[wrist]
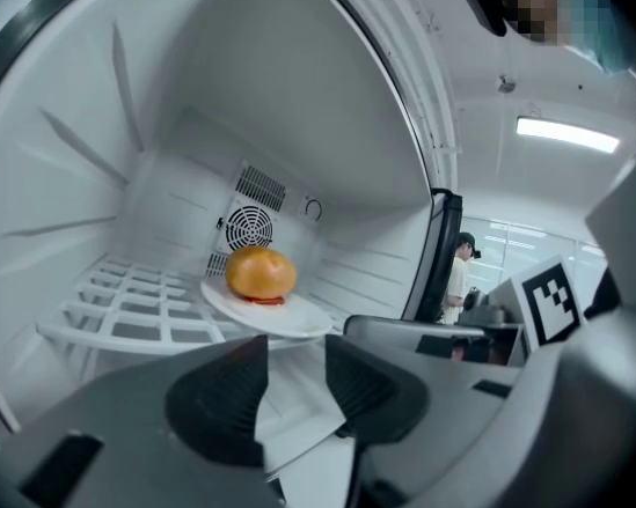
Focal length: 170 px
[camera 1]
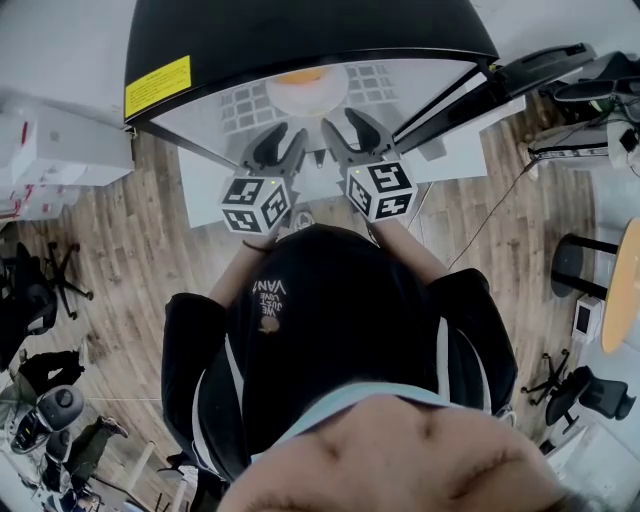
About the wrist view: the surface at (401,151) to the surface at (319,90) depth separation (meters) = 0.053
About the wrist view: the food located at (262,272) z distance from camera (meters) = 0.165
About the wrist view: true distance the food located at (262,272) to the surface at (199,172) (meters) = 0.165
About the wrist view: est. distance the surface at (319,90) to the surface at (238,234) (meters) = 0.212
